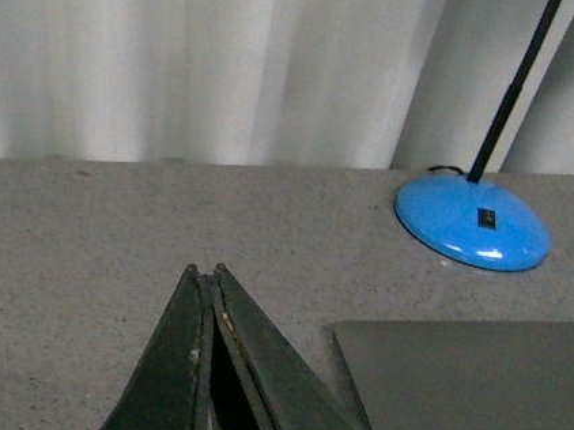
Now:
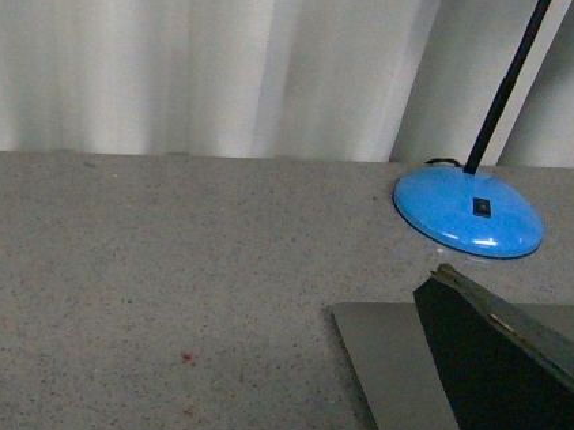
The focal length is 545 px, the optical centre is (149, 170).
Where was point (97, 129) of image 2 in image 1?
[90, 136]
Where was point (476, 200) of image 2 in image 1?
[481, 211]
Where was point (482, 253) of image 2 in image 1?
[486, 266]
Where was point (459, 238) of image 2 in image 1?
[463, 250]
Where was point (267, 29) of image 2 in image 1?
[265, 34]
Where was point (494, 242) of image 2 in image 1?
[499, 254]
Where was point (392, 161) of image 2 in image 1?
[393, 168]
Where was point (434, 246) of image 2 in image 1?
[438, 259]
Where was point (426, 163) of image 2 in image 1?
[428, 171]
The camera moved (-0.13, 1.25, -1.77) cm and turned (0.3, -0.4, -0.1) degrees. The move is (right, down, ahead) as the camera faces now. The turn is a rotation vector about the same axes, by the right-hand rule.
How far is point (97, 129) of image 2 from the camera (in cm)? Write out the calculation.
Same point in image 1: (90, 136)
Lens distortion: small
Without the rotation = (90, 136) rotated by (-0.3, 0.4, 0.1) degrees = (94, 139)
Disparity in y = 139 - 129 = 10 px
Pixels from centre = 139 - 170 = -31 px
Depth = (focal length · move down - pixels from centre · move ahead) / disparity = (545 · 1.25 - (-31) · (-1.77)) / 10 = (681.25 - 54.87) / 10 = 626.38 / 10 = 62.6 cm
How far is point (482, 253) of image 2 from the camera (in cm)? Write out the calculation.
Same point in image 1: (486, 266)
Lens distortion: small
Without the rotation = (486, 266) rotated by (-0.3, 0.4, 0.1) degrees = (491, 270)
Disparity in y = 270 - 253 = 17 px
Pixels from centre = 270 - 170 = 100 px
Depth = (focal length · move down - pixels from centre · move ahead) / disparity = (545 · 1.25 - 100 · (-1.77)) / 17 = (681.25 - (-177)) / 17 = 858.25 / 17 = 50.5 cm
